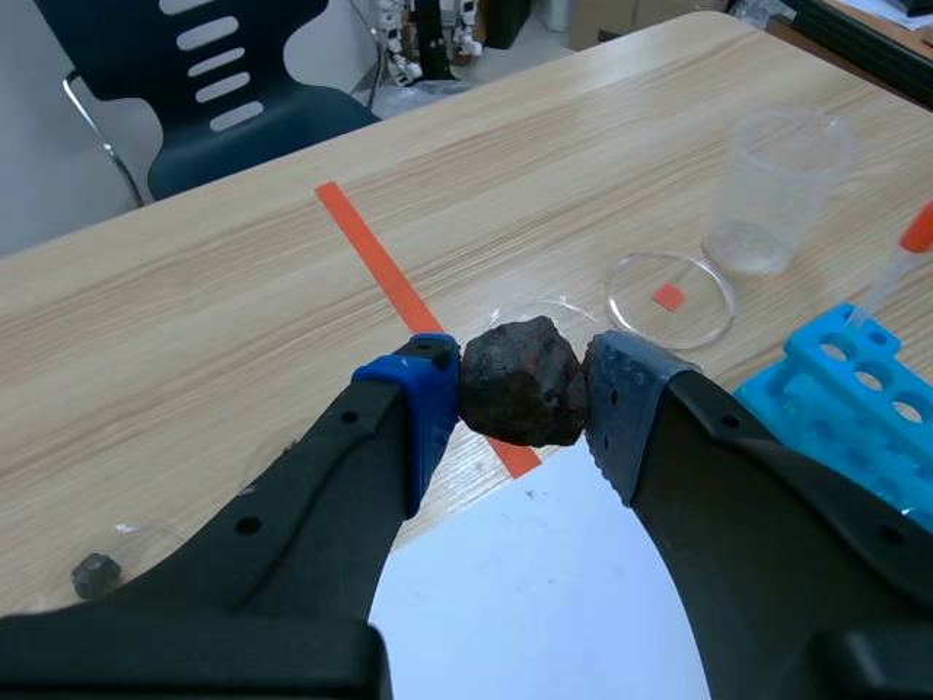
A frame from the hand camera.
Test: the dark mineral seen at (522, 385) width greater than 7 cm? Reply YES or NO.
NO

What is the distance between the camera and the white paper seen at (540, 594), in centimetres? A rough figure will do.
30 cm

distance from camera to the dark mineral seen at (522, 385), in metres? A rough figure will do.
0.13 m

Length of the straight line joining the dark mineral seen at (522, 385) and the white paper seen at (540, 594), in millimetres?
209 mm

